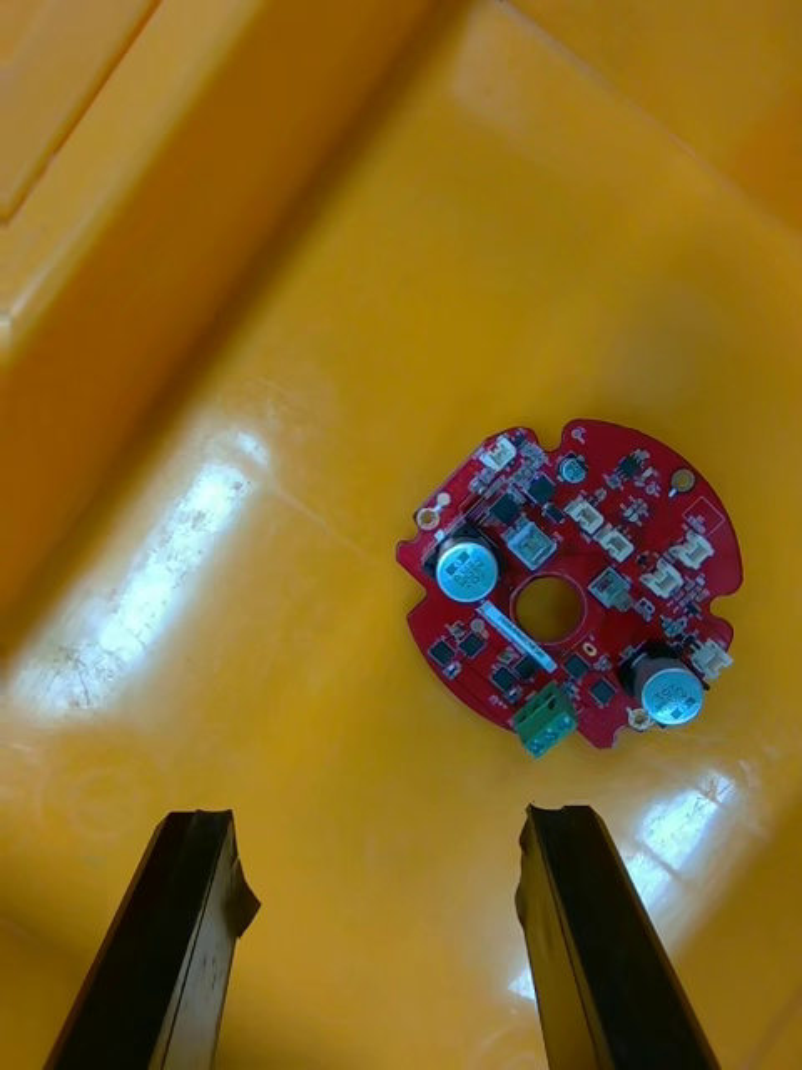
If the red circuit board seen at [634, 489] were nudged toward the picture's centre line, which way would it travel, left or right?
Left.
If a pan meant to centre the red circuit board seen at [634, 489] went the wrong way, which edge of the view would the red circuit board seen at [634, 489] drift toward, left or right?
Right.
